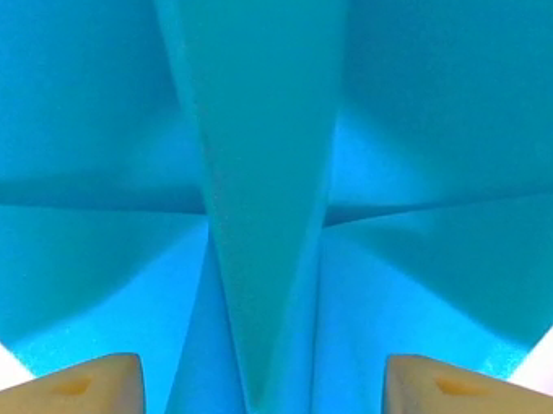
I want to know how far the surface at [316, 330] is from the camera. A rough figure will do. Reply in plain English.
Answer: Close to 101 millimeters.
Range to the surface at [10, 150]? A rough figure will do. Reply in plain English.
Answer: Its depth is about 86 millimeters.
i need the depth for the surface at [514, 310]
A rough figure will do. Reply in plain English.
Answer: About 98 millimeters.
